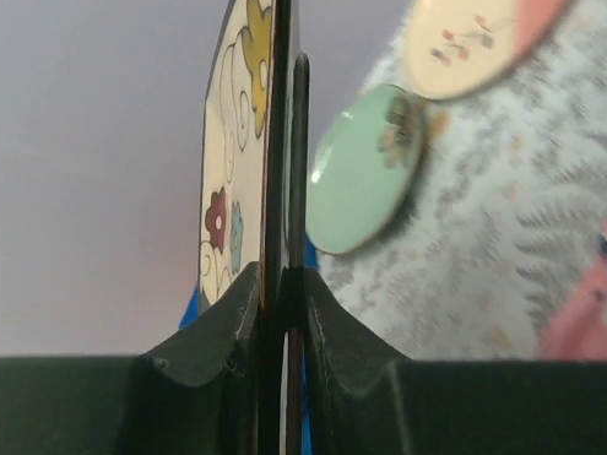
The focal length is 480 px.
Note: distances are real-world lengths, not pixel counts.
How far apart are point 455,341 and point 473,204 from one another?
0.113 m

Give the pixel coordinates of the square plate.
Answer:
[232,126]

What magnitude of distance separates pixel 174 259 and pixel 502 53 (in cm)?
54.4

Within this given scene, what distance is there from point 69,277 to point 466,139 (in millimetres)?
613

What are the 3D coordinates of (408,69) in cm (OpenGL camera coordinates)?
(11.4, 17.1, -52.1)

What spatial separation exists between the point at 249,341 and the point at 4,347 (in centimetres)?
87.0

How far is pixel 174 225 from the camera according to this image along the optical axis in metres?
0.716

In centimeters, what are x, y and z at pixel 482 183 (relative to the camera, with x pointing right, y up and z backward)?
(14.8, 3.7, -40.1)

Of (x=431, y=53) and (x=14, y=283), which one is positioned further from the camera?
(x=14, y=283)

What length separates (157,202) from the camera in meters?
0.689

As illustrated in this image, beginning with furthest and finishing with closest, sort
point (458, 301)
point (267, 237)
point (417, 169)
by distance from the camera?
point (417, 169) > point (458, 301) > point (267, 237)

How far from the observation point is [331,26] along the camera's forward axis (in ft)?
1.931

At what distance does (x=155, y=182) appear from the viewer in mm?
670

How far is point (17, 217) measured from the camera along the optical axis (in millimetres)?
659

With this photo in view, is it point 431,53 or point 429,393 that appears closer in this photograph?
point 429,393

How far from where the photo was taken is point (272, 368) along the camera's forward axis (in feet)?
0.385

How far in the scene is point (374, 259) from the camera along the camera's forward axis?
494mm

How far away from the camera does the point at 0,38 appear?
524 millimetres
